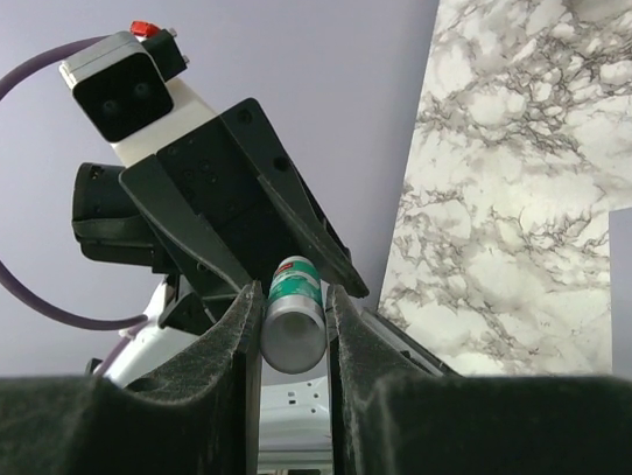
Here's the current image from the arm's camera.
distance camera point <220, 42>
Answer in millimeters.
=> 742 millimeters.
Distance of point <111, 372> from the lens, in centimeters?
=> Roughly 43.4 centimeters from the viewpoint.
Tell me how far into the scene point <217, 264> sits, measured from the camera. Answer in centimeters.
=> Roughly 20.4 centimeters.
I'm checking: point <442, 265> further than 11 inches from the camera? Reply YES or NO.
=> YES
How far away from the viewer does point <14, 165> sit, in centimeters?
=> The depth is 69.5 centimeters.
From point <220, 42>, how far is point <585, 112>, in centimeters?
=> The distance is about 54.9 centimeters.
